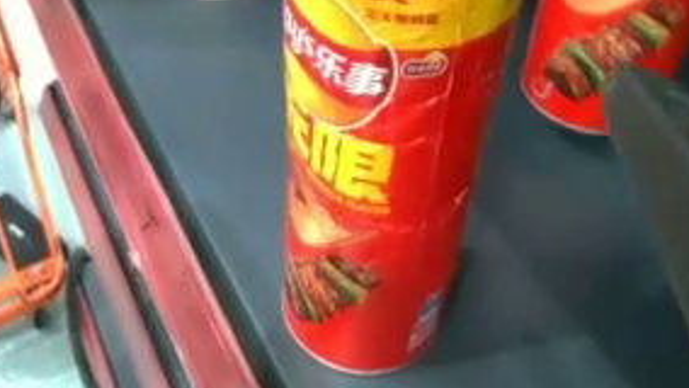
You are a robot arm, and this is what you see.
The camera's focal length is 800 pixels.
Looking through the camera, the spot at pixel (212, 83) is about 0.457 m away.
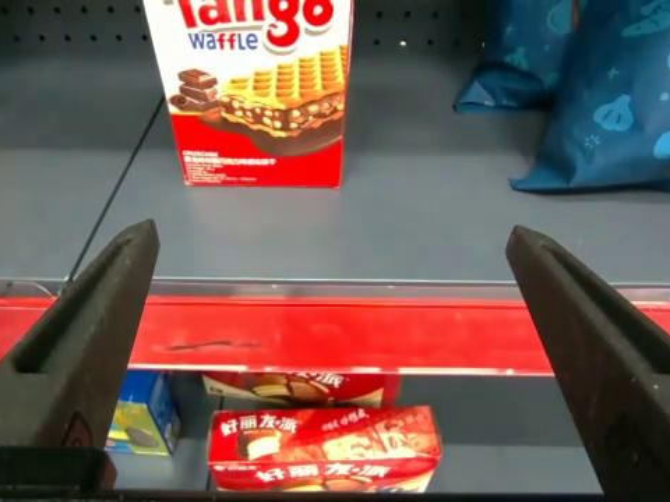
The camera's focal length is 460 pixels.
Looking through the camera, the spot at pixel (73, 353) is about 0.076 m away.
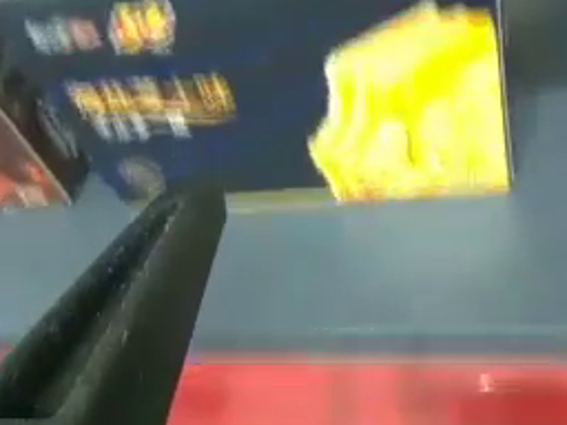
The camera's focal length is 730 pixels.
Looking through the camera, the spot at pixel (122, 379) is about 0.094 m away.
